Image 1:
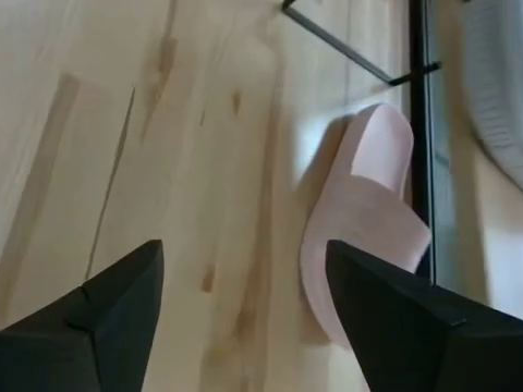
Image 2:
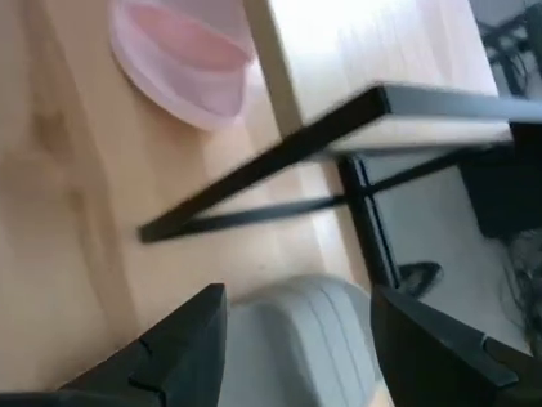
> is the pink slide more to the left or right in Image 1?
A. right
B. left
A. right
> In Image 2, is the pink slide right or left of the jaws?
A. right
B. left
B. left
